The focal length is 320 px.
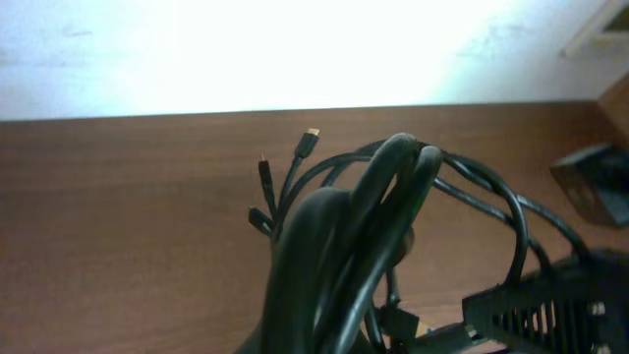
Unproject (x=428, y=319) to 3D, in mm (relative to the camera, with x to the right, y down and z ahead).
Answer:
(166, 208, 468)

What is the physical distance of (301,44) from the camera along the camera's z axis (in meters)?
0.53

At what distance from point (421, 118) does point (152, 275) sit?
586 mm

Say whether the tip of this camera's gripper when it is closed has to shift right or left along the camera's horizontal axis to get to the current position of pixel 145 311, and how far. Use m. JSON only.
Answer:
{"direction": "left", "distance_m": 0.227}

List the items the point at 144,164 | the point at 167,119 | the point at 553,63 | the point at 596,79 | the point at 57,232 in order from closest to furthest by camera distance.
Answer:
the point at 57,232 → the point at 144,164 → the point at 167,119 → the point at 553,63 → the point at 596,79

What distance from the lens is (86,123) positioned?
57.8 cm

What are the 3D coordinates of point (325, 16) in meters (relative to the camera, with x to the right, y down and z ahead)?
(0.017, -0.252, 0.496)

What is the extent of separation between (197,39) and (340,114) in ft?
1.00

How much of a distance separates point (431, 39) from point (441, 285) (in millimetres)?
422

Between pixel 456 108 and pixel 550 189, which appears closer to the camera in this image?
pixel 550 189

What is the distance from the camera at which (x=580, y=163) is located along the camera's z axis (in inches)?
7.14

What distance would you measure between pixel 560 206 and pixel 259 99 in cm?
61.9

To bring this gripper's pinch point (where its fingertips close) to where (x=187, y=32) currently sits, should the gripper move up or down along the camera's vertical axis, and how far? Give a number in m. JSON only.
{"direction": "up", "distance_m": 0.253}

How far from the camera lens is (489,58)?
63.0 centimetres

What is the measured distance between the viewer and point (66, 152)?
0.54m

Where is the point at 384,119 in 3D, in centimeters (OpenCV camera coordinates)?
(14.8, -12.4, 67.7)

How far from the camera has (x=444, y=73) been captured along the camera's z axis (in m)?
0.64

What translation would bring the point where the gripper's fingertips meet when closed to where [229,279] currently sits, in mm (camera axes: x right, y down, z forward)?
(-124, 114, 368)

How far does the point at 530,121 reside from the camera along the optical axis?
0.73 meters

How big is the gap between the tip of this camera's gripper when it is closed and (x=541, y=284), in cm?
15.5

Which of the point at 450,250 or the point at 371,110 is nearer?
the point at 450,250

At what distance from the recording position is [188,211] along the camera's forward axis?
0.51 meters

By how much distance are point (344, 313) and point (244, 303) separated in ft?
1.41

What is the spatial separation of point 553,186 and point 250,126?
61.8cm

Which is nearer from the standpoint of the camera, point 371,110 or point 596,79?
point 371,110

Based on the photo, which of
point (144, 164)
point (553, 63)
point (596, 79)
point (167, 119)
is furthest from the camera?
point (596, 79)

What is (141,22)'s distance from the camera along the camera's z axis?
17.86 inches
